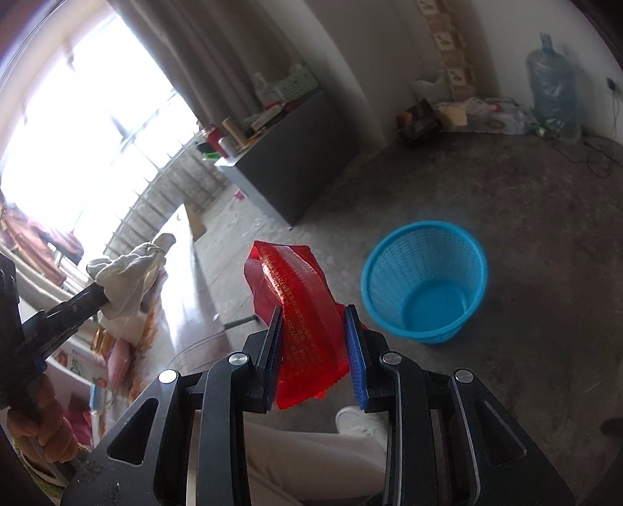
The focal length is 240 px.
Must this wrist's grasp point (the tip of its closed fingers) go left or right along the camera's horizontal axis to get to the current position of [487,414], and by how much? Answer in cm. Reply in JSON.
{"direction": "right", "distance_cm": 4.8}

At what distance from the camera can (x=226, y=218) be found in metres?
1.568

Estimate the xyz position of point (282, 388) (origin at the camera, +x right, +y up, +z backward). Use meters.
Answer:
(-0.017, -0.062, -0.100)

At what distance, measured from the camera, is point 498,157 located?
675 mm

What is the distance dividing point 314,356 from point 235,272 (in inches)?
42.94

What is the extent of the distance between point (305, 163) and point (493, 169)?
0.781 metres

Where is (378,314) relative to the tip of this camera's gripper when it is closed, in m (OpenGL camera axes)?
(0.109, -0.071, -0.291)

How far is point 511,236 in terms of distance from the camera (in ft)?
1.710

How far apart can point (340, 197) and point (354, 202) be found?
0.294ft

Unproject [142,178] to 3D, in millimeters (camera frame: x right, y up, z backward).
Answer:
(-1536, 673, -1600)

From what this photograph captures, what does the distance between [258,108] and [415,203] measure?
0.919m

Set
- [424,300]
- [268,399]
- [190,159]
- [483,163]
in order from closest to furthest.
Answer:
[268,399]
[424,300]
[483,163]
[190,159]

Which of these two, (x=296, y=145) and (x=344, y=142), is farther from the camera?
(x=344, y=142)

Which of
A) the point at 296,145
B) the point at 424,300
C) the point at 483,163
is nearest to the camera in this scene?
the point at 424,300

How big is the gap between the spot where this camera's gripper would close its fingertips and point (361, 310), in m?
0.564

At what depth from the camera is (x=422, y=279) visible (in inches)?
22.54

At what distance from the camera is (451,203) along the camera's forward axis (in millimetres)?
698

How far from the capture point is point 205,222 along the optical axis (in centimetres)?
178.7

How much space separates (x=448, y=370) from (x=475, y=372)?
0.228ft

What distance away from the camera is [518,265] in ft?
1.550

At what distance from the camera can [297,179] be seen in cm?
100.3

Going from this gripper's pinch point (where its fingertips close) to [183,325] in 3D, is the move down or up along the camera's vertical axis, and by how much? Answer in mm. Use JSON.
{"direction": "down", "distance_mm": 53}

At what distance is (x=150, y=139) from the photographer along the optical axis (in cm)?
149.4

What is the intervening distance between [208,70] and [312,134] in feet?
2.054

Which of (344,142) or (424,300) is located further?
(344,142)

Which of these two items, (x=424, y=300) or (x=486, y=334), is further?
(x=424, y=300)

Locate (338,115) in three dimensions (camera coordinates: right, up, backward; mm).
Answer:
(97, 671, -1007)
